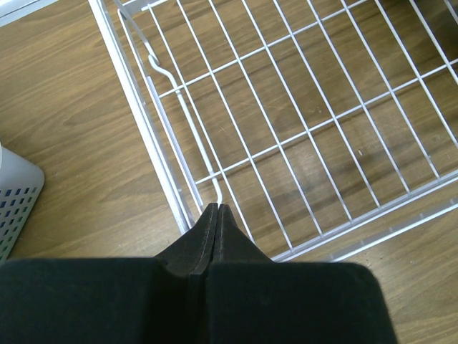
lateral delta fingertips to the dish rack at (x=301, y=188)
A: left: 7.6 cm
B: right: 7.6 cm
-> B: right: 7.6 cm
find the forward offset of the dish rack at (x=301, y=188) from the fingertips along the gripper's pointing direction
A: 4.4 cm
B: 8.6 cm
-> B: 8.6 cm
Tell me whether the white plastic basket at (x=21, y=178) sits left of the fingers.
A: Yes
B: No
-> A: Yes
how far till the fingertips are even with the white plastic basket at (x=21, y=178)
A: 7.3 cm
B: 4.4 cm
C: 2.6 cm
-> A: 7.3 cm
